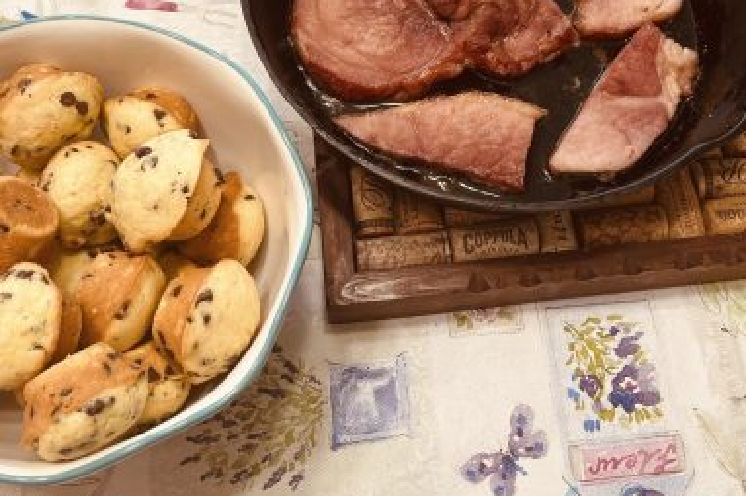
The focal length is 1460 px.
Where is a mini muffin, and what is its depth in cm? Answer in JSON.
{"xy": [82, 403], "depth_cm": 58.3}
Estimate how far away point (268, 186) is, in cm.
67.0
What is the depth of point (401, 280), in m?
0.69
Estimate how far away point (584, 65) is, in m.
0.76
